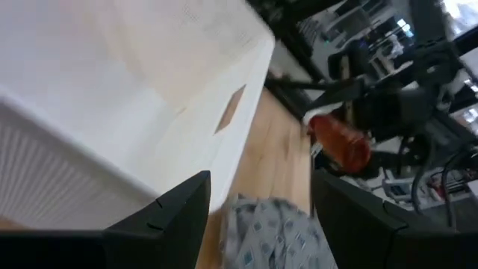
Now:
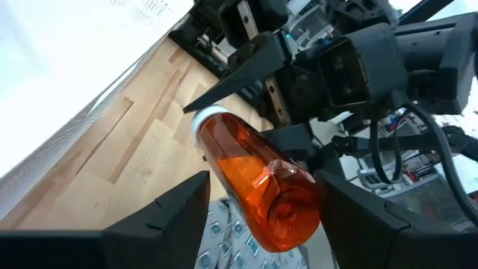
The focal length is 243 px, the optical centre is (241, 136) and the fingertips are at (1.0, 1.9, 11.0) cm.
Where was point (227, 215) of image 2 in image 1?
[278, 213]
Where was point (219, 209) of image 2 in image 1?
[272, 207]
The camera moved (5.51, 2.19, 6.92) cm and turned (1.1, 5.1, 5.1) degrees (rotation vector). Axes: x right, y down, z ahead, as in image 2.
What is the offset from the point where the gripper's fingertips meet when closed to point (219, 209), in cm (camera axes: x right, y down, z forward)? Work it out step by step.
Same point in image 1: (272, 207)
Lens distortion: small
With the camera's turn undone = (272, 207) rotated by (-1.1, -5.1, -5.1) degrees = (257, 209)
Disparity in x = 257 - 219 = 38 px
Pixels from centre = 257 - 241 = 16 px
Depth = (focal length · move right - pixels from centre · move ahead) / disparity = (243 · 5.51 - 16 · 6.92) / 38 = (1338.93 - 110.72) / 38 = 1228.21 / 38 = 32.3 cm
Right of the camera = (x - centre x) · depth / focal length = (219 - 241) · 32.3 / 243 = -2.9 cm
Down from the camera = (y - centre y) · depth / focal length = (209 - 136) · 32.3 / 243 = 9.7 cm
From the fingertips = (right, down, depth) - fingertips = (-2.9, 9.7, 32.3) - (1.0, 1.9, 11.0) = (-3.9, 7.8, 21.3) cm
If I closed now, would that point be between the fingertips? no
